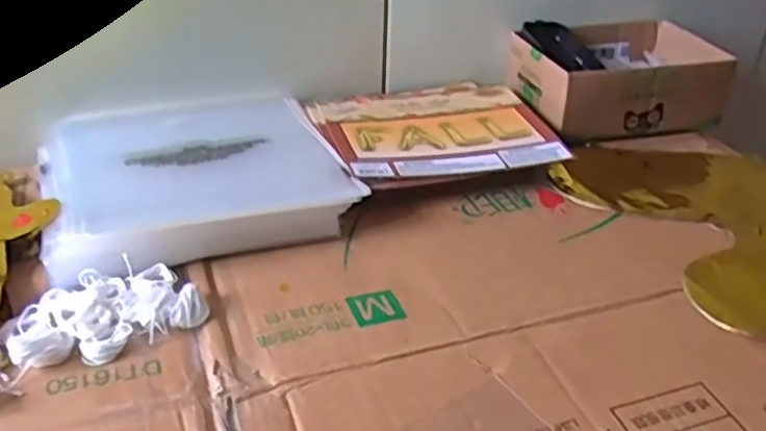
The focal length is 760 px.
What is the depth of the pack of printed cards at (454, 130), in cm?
68.5
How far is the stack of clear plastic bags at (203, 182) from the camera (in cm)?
62.5
